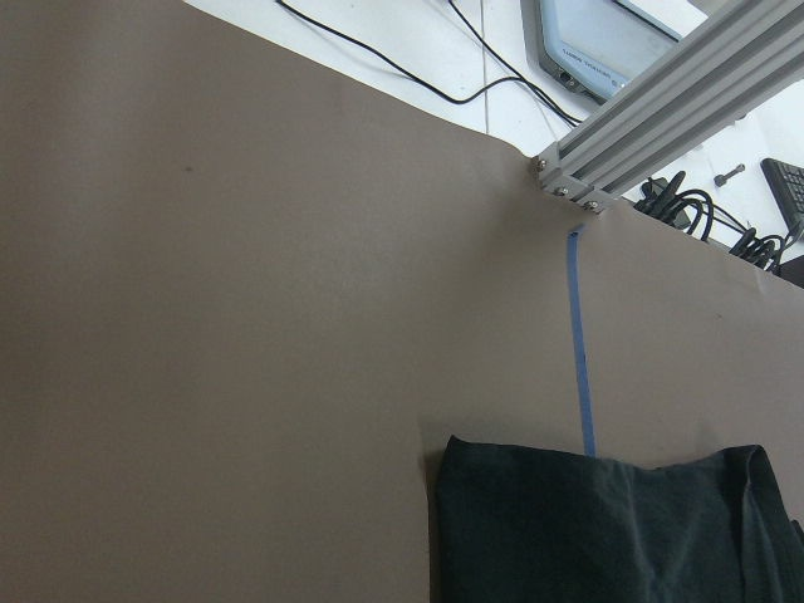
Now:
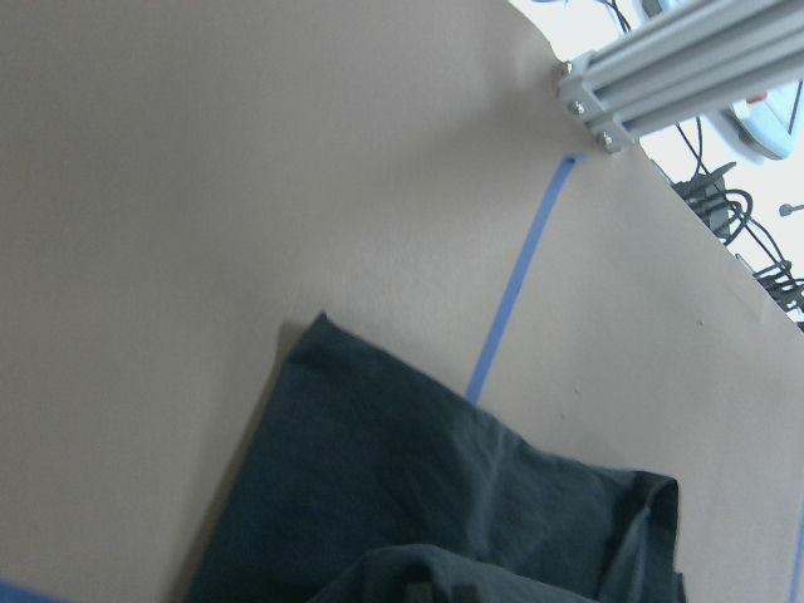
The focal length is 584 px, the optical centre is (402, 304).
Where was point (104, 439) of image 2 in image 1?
out of view
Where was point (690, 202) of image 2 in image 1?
[656, 215]
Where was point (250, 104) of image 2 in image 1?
[333, 306]
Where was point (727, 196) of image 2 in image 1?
[685, 197]
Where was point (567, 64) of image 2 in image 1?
[537, 159]
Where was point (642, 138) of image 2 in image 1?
[623, 194]
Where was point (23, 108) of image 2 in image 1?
[176, 396]
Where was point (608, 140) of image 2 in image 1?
[595, 204]
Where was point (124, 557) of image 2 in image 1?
out of view
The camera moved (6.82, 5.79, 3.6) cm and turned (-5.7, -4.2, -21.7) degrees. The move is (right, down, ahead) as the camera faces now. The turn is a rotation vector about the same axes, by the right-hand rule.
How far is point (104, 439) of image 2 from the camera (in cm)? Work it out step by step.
Same point in image 1: out of view, so can't triangulate
Depth ≈ 24.0 cm
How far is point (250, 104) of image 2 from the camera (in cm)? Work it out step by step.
Same point in image 1: (333, 306)
Lens distortion: small
With the camera's turn undone = (333, 306) rotated by (5.7, 4.2, 21.7) degrees = (390, 232)
Parallax in x = 390 - 250 = 140 px
Pixels from centre = 390 - 402 = -12 px
Depth = (focal length · move right - pixels from centre · move ahead) / parallax = (584 · 6.82 - (-12) · 3.6) / 140 = (3982.88 - (-43.2)) / 140 = 4026.08 / 140 = 28.8 cm
